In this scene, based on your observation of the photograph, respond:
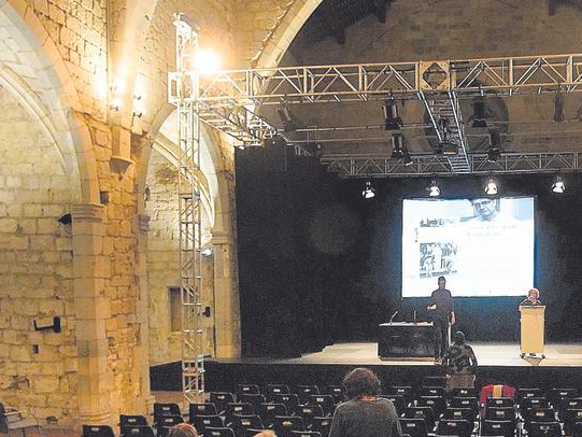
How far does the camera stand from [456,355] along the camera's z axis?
9.12m

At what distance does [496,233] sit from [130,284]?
830 cm

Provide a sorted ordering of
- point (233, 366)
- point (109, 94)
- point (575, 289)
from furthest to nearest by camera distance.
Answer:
point (575, 289), point (233, 366), point (109, 94)

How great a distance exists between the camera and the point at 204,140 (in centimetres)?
1401

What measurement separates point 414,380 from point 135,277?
16.4 ft

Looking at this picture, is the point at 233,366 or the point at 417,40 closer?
the point at 233,366

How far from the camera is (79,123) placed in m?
9.63

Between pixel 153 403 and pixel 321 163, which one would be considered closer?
pixel 153 403

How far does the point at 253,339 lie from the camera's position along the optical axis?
521 inches

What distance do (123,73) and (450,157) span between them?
7384 mm

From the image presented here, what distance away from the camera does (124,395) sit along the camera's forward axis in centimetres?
1029

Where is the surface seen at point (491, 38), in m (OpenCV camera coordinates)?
(5.38, -4.85, 16.31)

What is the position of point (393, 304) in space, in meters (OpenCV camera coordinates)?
(2.83, 2.35, 16.86)

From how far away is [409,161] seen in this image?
1337cm

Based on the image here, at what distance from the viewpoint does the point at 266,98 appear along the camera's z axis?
1068 cm

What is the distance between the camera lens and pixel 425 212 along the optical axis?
594 inches

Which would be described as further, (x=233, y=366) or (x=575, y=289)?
(x=575, y=289)

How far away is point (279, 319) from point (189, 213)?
2.77 metres

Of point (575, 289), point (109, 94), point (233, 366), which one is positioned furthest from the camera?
point (575, 289)

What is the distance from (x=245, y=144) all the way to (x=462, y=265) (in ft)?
18.8

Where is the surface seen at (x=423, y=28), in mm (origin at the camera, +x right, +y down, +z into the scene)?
(3646, -5163, 16920)

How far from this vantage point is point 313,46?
1791cm

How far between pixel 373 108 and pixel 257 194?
5279mm
